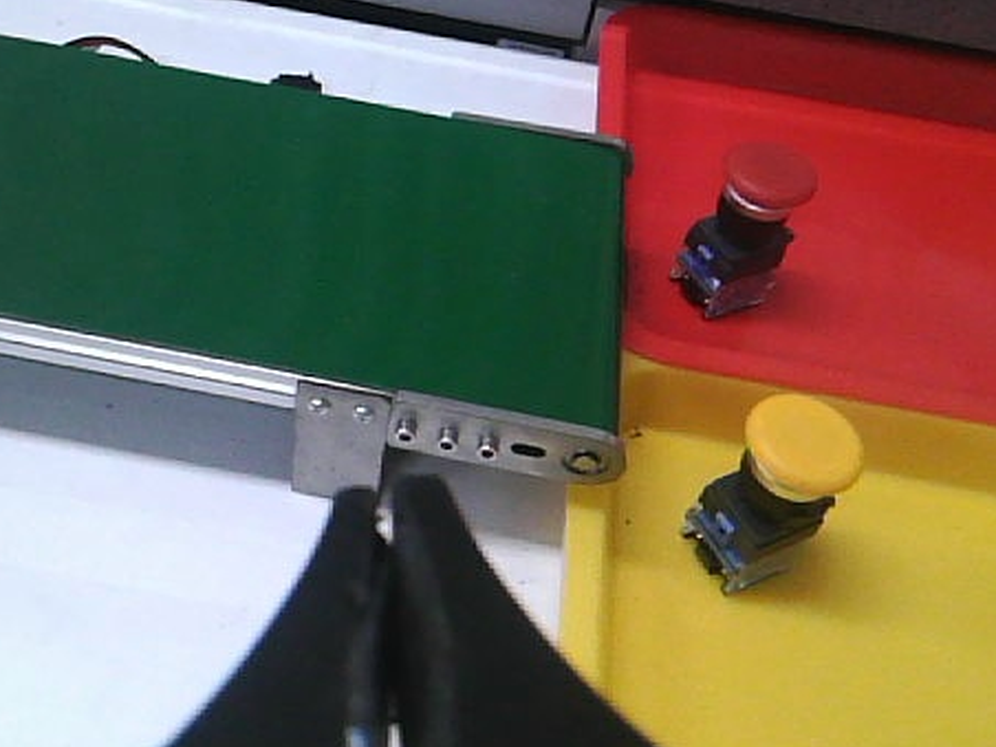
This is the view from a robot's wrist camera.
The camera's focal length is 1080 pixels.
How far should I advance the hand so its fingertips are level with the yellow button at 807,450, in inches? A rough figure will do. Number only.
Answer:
8
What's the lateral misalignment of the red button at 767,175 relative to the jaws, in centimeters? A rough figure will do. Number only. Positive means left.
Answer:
-15
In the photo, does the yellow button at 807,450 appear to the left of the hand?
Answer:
no
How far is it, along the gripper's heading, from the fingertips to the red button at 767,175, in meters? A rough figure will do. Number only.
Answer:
0.33
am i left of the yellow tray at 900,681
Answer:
yes
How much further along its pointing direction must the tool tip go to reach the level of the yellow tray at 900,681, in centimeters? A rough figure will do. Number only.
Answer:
21
